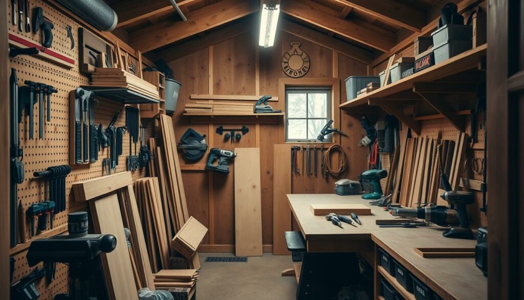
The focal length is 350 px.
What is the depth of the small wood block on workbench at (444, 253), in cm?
192.5
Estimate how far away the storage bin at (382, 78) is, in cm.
350.8
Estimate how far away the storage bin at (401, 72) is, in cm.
300.8
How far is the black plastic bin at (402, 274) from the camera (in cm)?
196.3
